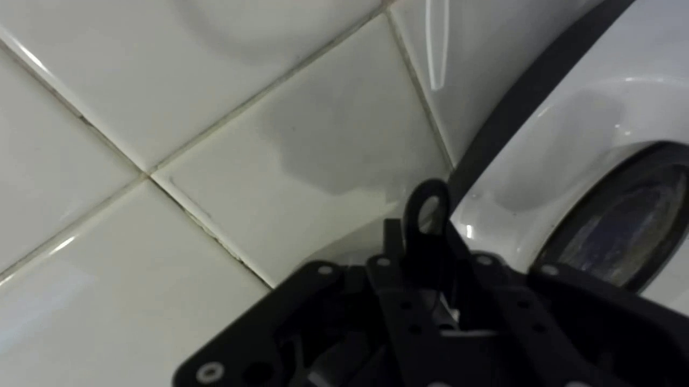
1. Is the spot at <6, 200> nearer to the camera than the spot at <118, 309>, or the other way round? Reply in plain English.
the spot at <6, 200>
2. is the camera less than 0.09 m away from the spot at <431, 98>
nope
3. Depth estimate for the spot at <373, 357>, please. Reply in plain English.
0.091 m.
